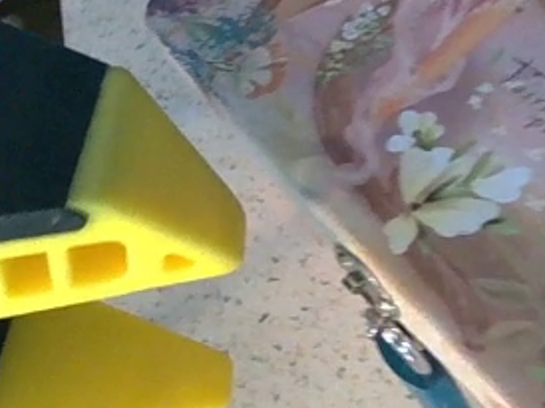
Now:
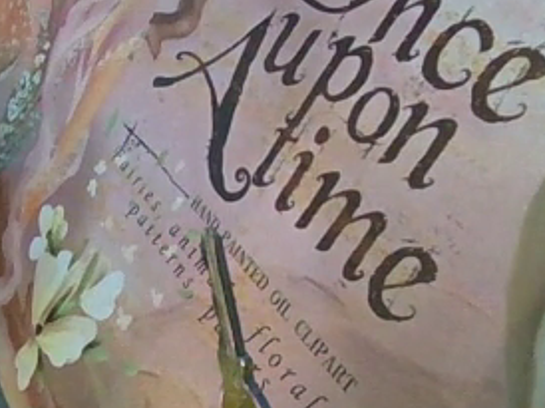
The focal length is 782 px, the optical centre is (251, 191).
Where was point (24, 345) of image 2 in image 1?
[396, 218]
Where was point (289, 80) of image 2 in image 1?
out of view
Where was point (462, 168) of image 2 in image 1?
out of view
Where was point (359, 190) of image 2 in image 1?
out of view
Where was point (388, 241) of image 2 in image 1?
out of view
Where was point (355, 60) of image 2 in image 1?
out of view
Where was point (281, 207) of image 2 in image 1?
out of view
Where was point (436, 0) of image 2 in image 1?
out of view
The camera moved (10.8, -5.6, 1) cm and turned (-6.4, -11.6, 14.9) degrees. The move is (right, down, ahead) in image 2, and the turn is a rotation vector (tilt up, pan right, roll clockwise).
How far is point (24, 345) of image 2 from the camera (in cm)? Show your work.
In image 1: (396, 218)
Lens distortion: small
With the camera's turn undone = (396, 218) rotated by (6.4, 11.6, -14.9) degrees = (559, 68)
Shift in x = 559 − 24 = 535 px
Pixels from centre = 559 − 251 = 308 px
Depth = (focal length × move right − pixels from centre × move ahead) ÷ shift = (782 × 10.8 − 308 × 1) ÷ 535 = (8445.6 − 308) ÷ 535 = 8137.6 ÷ 535 = 15.2 cm
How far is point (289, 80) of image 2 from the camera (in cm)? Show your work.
In image 1: out of view, so can't triangulate
Depth by eye ≈ 12.2 cm
